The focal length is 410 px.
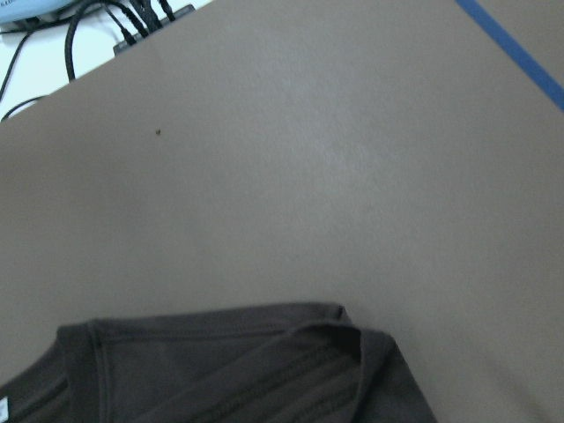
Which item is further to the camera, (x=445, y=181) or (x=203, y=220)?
(x=203, y=220)

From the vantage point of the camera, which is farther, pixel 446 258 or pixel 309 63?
pixel 309 63

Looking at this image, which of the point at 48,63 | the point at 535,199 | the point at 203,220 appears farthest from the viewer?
the point at 48,63

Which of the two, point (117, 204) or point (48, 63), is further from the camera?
point (48, 63)

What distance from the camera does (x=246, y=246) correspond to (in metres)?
0.234

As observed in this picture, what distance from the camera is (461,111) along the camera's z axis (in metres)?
0.233

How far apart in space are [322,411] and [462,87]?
0.634ft

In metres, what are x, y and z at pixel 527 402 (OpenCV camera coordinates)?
(0.112, 0.088, 0.185)

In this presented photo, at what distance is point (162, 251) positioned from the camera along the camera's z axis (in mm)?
243

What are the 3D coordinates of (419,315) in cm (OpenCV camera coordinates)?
(6.9, 5.3, 20.5)

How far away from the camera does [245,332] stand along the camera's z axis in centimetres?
21.8

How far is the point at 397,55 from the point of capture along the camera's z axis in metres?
0.251

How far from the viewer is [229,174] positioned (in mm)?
249

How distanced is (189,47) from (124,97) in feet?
0.188

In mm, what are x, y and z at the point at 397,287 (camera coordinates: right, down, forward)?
(59, 40, 211)

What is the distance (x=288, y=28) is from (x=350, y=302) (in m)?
0.183

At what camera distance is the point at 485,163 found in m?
0.221

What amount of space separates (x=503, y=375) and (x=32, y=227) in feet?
0.934

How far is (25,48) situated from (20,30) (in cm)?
3.1

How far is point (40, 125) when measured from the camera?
28.8cm

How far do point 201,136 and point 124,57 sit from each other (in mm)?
93

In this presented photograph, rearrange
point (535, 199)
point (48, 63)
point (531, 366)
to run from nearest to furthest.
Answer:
point (531, 366) < point (535, 199) < point (48, 63)

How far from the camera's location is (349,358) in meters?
0.205
